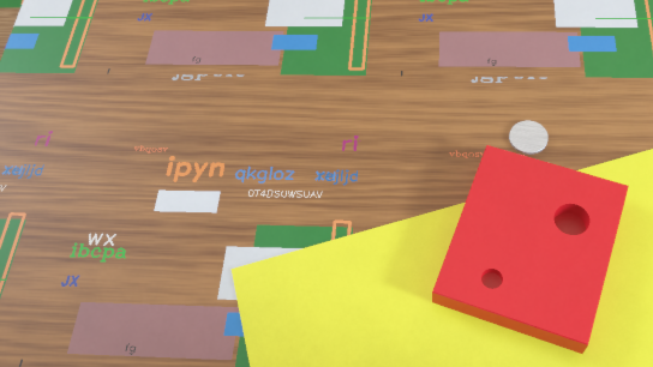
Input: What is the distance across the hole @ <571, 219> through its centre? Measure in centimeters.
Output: 1.7 cm
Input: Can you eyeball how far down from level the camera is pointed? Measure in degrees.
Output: 60 deg
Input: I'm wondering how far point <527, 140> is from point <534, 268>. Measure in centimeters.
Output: 7.7 cm
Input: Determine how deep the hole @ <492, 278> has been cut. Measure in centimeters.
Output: 0.5 cm
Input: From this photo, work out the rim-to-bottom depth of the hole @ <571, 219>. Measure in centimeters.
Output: 1.0 cm
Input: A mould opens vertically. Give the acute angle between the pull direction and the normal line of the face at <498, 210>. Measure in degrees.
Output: 0 deg
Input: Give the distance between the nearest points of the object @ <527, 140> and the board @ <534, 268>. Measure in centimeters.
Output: 1.0 cm
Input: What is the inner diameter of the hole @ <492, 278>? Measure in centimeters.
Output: 1.0 cm
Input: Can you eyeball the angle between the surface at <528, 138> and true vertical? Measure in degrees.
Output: 90 deg
